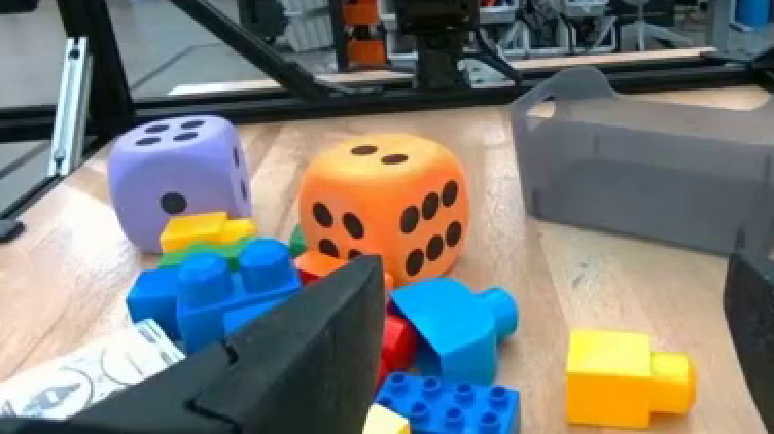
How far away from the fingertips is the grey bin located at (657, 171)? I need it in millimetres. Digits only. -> 331
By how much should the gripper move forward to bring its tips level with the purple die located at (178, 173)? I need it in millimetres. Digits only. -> 323
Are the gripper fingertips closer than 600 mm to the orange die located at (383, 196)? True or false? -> true
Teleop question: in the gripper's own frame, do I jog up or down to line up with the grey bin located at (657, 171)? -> down
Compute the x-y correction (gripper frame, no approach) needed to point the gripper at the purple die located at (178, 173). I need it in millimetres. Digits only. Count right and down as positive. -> [-221, 106]
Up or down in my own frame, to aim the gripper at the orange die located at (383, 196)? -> down
